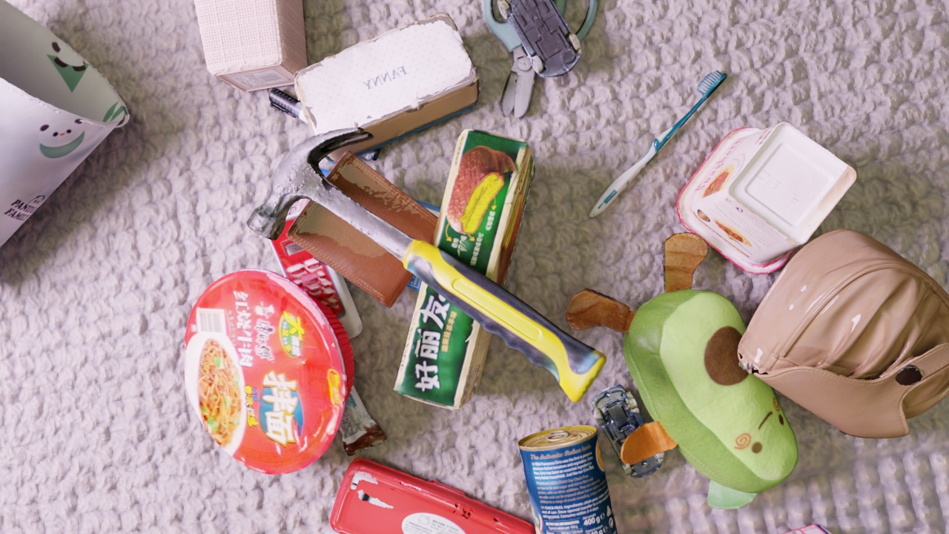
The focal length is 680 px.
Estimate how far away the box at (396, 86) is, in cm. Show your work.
Endpoints: (307, 123), (469, 55)
Real size ≈ 17.1 cm
Size in pixels = √((469 − 307)² + (123 − 55)²) = 176 px
Depth = focal length × real size ÷ size in pixels = 680 × 17.1 ÷ 176 = 66.1 cm
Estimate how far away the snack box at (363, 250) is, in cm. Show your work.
Endpoints: (309, 202), (410, 276)
Real size ≈ 12.6 cm
Size in pixels = √((410 − 309)² + (276 − 202)²) = 125 px
Depth = focal length × real size ÷ size in pixels = 680 × 12.6 ÷ 125 = 68.5 cm
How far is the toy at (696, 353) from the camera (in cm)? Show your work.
Endpoints: (666, 239), (776, 485)
Real size ≈ 24.3 cm
Size in pixels = √((776 − 666)² + (485 − 239)²) = 269 px
Depth = focal length × real size ÷ size in pixels = 680 × 24.3 ÷ 269 = 61.4 cm
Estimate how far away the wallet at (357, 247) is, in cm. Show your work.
Endpoints: (307, 202), (410, 277)
Real size ≈ 12.1 cm
Size in pixels = √((410 − 307)² + (277 − 202)²) = 127 px
Depth = focal length × real size ÷ size in pixels = 680 × 12.1 ÷ 127 = 64.8 cm
